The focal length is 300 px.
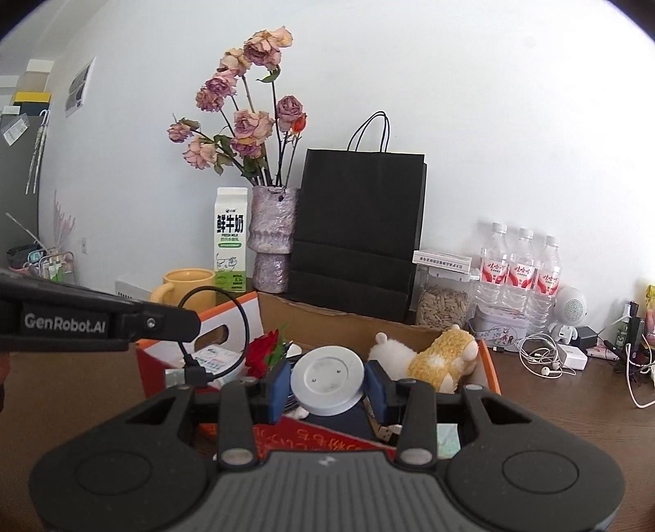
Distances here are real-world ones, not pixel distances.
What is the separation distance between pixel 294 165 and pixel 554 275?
64.2 cm

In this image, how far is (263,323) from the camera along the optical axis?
0.45 m

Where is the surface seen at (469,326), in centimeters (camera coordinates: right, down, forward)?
(27.3, 6.1, 54.5)

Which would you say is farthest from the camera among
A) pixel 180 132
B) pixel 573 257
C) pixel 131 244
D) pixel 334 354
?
pixel 131 244

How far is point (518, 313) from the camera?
505mm

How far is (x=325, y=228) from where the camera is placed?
0.60 metres

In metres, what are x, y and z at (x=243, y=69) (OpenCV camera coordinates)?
(-0.180, -0.477, 0.493)

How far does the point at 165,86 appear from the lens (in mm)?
809

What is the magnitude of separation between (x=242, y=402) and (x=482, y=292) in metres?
0.59

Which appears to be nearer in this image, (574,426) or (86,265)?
(574,426)

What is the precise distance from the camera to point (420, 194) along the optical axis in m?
0.51

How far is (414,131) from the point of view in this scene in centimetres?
58.2

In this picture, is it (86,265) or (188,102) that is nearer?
(188,102)

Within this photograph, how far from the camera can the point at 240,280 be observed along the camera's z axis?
0.66 m

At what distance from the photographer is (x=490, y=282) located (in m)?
0.55

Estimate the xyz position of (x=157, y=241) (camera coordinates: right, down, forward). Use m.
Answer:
(-0.614, -0.193, 0.959)

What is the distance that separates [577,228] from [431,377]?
1.745 ft

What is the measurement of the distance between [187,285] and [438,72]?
2.250ft

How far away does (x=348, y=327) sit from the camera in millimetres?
406

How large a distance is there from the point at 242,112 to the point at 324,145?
22.9cm

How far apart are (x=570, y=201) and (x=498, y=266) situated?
0.24 metres

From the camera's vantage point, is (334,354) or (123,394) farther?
(123,394)

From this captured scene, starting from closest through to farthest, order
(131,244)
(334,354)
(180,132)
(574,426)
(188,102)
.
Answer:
(334,354)
(574,426)
(180,132)
(188,102)
(131,244)
